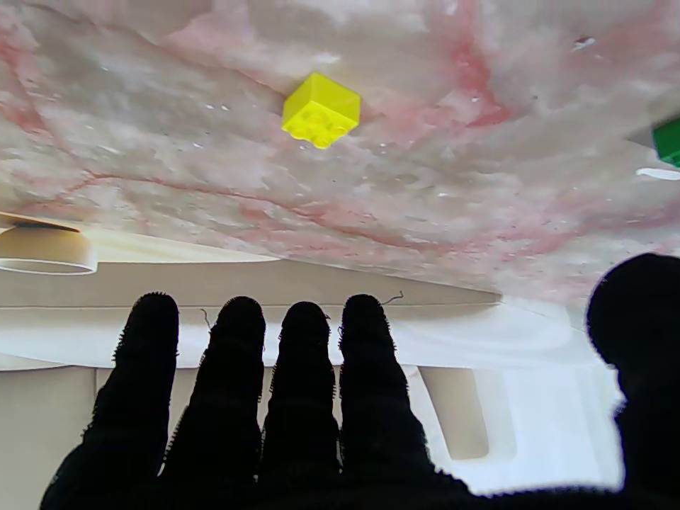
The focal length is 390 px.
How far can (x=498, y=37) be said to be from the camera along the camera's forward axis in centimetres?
18.5

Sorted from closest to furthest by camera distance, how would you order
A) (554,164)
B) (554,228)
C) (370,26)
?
(370,26) < (554,164) < (554,228)

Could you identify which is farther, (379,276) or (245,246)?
(379,276)

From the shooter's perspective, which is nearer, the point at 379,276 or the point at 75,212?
the point at 75,212

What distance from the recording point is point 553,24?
0.178m

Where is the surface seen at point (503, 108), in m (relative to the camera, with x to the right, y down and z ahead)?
(0.091, -0.083, 0.229)

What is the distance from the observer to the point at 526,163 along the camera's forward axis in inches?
11.19

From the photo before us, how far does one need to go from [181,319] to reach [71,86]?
0.307 m

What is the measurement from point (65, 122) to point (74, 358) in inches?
11.20

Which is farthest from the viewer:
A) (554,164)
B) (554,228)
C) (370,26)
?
(554,228)

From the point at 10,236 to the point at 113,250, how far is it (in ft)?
0.430

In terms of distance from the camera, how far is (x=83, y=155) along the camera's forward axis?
30.6 cm

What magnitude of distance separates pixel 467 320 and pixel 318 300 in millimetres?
253

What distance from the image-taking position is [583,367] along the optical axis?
718 millimetres

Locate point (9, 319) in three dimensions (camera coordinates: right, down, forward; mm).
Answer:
(-375, 74, 398)

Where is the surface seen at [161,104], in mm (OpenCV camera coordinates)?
(-116, -98, 239)

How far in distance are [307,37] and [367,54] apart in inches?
1.22

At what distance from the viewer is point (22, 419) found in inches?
14.92

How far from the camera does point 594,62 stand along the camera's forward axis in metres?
0.197

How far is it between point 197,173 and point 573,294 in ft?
1.913

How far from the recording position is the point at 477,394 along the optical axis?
62.0cm

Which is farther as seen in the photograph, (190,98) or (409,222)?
(409,222)

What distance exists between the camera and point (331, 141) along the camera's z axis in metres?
0.231
